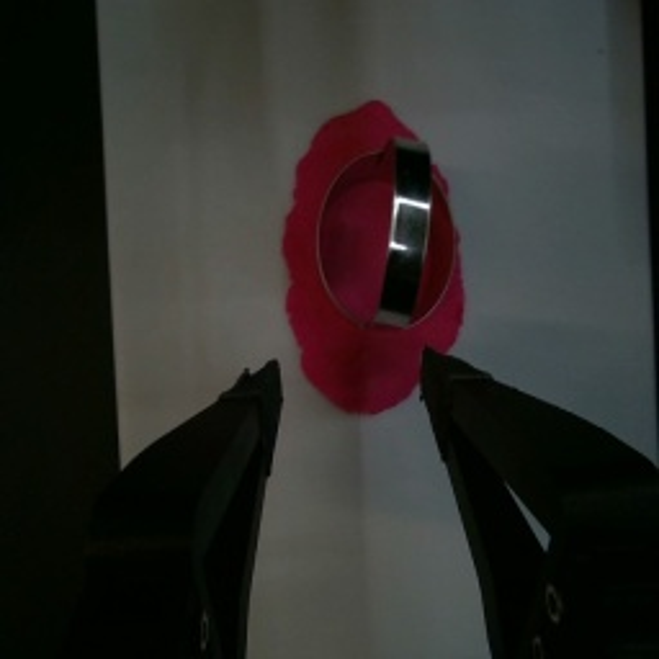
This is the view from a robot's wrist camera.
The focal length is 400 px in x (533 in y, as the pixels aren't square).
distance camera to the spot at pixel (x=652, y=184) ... 21.6 centimeters.
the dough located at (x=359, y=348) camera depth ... 20.4 centimeters.
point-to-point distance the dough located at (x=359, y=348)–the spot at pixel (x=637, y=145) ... 17.2 centimeters.
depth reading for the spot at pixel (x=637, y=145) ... 21.5 centimeters.
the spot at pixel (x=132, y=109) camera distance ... 19.5 centimeters.
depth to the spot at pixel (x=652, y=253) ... 21.6 centimeters.
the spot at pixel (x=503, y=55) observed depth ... 20.9 centimeters.
